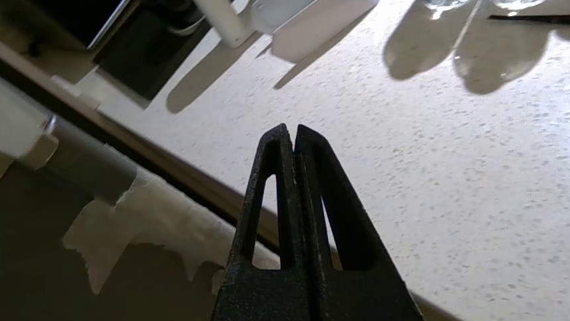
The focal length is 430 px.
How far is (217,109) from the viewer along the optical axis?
57.9cm

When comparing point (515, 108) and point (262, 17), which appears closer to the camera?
point (515, 108)

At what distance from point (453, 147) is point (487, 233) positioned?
0.082 metres

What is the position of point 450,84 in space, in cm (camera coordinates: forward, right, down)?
(41.5, 15.5, -7.2)

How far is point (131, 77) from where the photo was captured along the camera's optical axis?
2.393ft

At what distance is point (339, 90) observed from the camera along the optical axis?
0.482 m

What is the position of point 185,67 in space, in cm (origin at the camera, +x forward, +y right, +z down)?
(67.1, -15.8, -14.7)

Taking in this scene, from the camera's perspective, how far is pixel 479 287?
1.057 feet

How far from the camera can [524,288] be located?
311 mm

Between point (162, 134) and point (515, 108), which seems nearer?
point (515, 108)

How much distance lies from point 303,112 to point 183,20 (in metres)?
0.351

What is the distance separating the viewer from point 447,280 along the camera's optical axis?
0.334 meters

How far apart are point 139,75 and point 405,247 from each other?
546 mm

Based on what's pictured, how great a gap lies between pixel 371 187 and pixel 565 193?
0.483 ft

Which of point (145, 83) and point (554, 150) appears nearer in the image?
point (554, 150)

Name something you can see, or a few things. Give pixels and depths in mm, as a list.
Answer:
- speckled tabletop (427, 165): 387 mm

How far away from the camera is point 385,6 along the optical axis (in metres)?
0.505

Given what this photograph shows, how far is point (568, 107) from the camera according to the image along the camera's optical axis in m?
0.355
